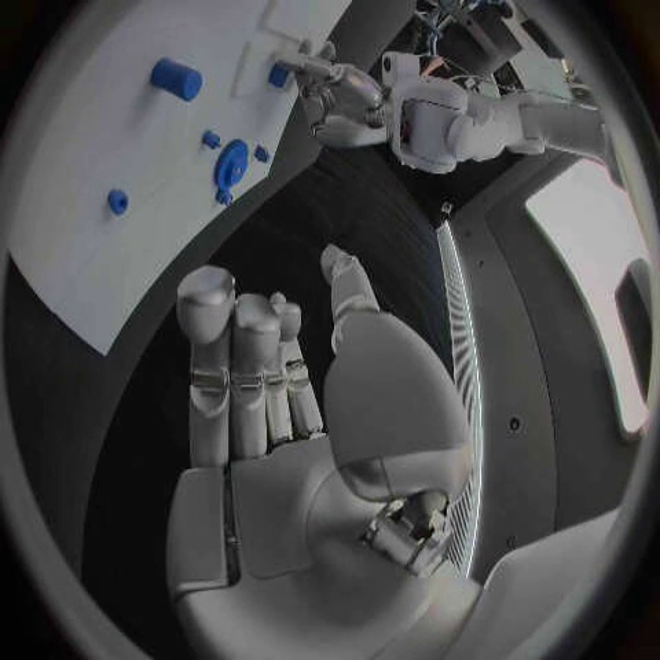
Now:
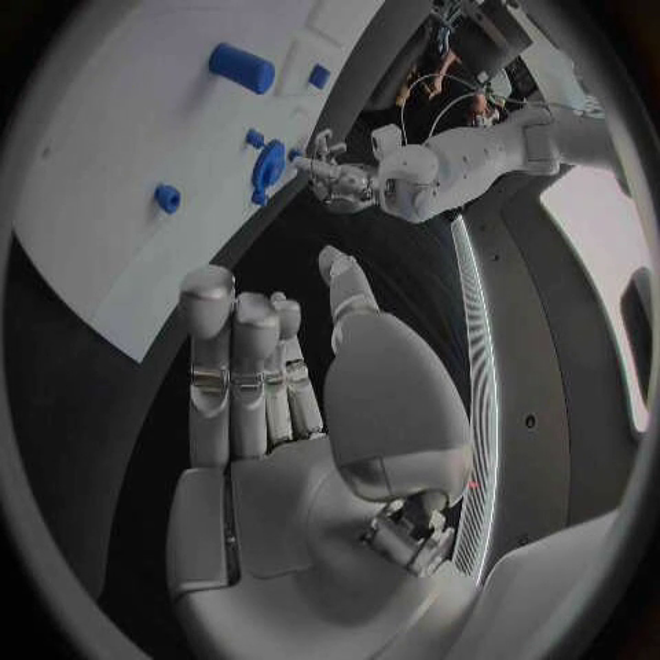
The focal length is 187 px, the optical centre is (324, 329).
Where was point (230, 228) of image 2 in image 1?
[193, 228]
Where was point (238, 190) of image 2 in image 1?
[199, 190]
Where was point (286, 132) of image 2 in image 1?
[247, 132]
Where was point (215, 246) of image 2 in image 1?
[178, 245]
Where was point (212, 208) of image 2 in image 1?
[170, 208]
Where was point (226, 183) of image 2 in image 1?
[183, 184]
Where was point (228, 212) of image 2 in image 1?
[190, 211]
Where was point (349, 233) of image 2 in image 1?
[332, 235]
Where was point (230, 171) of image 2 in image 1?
[186, 172]
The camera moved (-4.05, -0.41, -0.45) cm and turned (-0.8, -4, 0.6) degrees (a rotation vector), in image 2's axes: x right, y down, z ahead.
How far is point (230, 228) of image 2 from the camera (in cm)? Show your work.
Same point in image 1: (193, 228)
Lens distortion: too large to triangulate
Depth by eye ≈ 22.4 cm
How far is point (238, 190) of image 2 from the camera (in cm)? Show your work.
Same point in image 1: (199, 190)
Lens distortion: too large to triangulate
Depth by eye ≈ 18.6 cm
